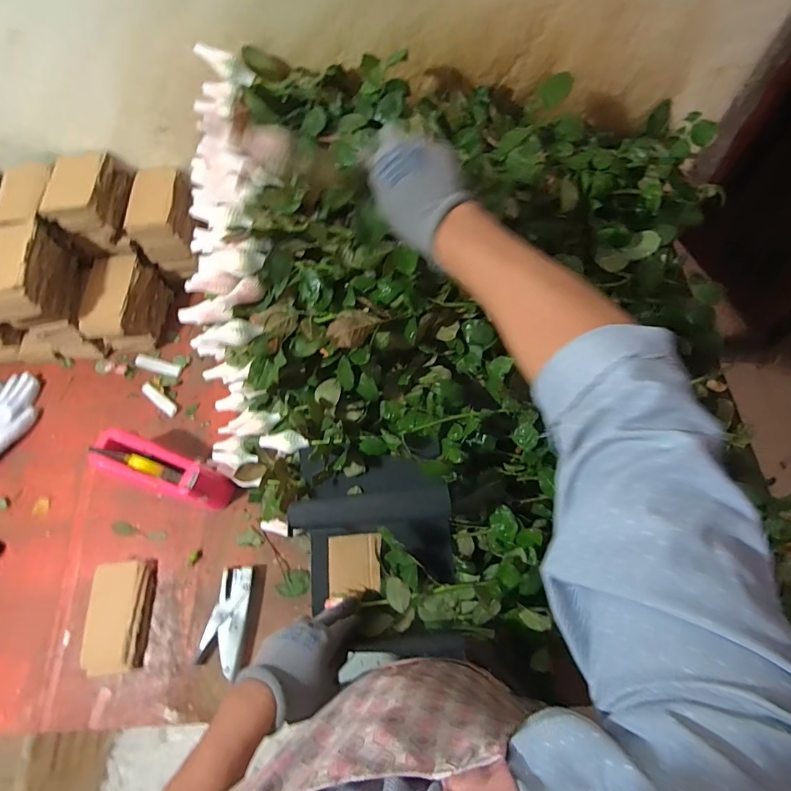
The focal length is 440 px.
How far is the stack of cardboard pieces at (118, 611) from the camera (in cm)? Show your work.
Edges: (126, 560), (109, 675)
Actual size ≈ 17.7 cm
Apparent size = √((126 - 109)² + (675 - 560)²) = 116 px
Depth = focal length · actual size / apparent size = 440 · 17.7 / 116 = 67.1 cm
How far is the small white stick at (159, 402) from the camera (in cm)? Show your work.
Edges: (142, 385), (176, 414)
Actual size ≈ 8.5 cm
Apparent size = √((176 - 142)² + (414 - 385)²) = 45 px
Depth = focal length · actual size / apparent size = 440 · 8.5 / 45 = 83.1 cm
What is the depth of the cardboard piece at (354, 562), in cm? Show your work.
Edges: (352, 534), (352, 594)
Actual size ≈ 8.9 cm
Apparent size = 594 - 534 = 60 px
Depth = focal length · actual size / apparent size = 440 · 8.9 / 60 = 65.3 cm
